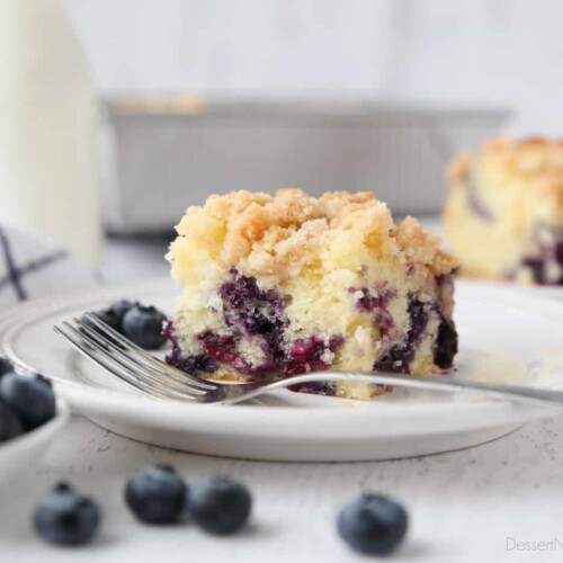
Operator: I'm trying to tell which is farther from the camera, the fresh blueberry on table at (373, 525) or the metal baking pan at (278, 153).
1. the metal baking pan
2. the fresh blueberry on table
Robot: 1. the metal baking pan
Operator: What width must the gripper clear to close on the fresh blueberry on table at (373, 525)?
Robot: 1.6 centimetres
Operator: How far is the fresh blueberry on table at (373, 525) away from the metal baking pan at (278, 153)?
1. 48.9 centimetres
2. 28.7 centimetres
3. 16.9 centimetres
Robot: 1. 48.9 centimetres
